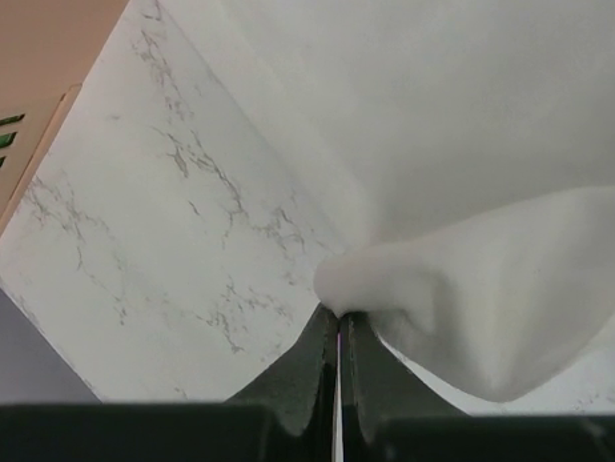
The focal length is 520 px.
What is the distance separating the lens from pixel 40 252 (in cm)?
32.8

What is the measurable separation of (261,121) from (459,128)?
77 millimetres

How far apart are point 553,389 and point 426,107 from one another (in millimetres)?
114

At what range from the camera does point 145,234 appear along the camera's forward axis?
26.9 centimetres

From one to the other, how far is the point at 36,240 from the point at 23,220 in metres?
0.01

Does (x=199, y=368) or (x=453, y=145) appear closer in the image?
(x=453, y=145)

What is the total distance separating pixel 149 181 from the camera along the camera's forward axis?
0.25m

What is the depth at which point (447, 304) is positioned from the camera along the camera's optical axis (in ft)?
0.54

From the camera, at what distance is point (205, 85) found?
210 mm

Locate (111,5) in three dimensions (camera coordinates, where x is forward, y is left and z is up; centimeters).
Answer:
(20.8, 7.5, 8.7)

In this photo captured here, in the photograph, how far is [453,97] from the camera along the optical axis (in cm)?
16.2

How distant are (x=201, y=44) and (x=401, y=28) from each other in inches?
3.18

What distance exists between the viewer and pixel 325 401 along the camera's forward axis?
8.1 centimetres

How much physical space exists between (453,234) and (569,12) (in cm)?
7.3

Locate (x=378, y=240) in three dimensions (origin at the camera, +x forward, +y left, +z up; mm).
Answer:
(197, -27, -4)

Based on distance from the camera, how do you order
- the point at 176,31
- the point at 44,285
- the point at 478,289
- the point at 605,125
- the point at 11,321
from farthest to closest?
the point at 11,321
the point at 44,285
the point at 176,31
the point at 478,289
the point at 605,125

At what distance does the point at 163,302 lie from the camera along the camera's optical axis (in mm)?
286

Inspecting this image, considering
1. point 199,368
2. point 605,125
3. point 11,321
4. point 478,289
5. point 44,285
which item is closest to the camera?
point 605,125

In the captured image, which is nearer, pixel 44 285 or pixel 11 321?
pixel 44 285

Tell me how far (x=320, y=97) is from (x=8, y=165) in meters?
0.18

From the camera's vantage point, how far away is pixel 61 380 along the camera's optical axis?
0.39 metres

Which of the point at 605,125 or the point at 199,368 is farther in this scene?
the point at 199,368

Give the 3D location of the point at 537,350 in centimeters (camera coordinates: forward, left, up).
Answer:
(17.3, -7.9, -4.1)
